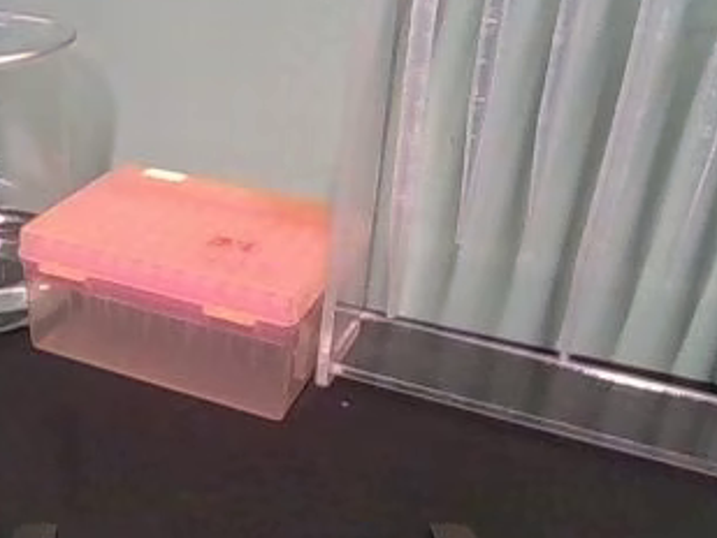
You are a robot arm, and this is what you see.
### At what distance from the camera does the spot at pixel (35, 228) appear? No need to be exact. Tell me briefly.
Estimated at 34 cm.

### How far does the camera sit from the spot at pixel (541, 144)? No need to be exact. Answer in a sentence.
The camera is 37 cm from the spot at pixel (541, 144).

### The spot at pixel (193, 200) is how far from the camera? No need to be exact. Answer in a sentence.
I'd say 38 cm.

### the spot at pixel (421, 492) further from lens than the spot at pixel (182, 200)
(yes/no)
no

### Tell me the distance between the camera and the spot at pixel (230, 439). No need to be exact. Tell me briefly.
Looks like 32 cm.

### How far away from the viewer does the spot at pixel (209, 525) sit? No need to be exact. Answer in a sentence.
The spot at pixel (209, 525) sits about 28 cm away.

